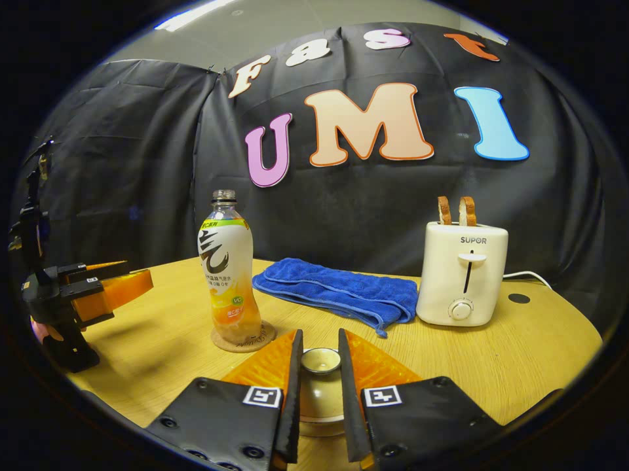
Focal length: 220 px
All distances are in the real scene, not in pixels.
(1) Tell me how far it is between pixel x=394, y=296 and pixel x=265, y=86.
Solution: 102.1 cm
(2) Tell me how far it is between pixel x=427, y=171 and pixel x=284, y=238.
Solution: 54.0 cm
(3) Tell me how far it is between pixel x=322, y=214 and pixel x=302, y=155.
Solution: 24.3 cm
(4) In this picture, how far from the camera is pixel x=284, y=238?
Solution: 75.7 cm
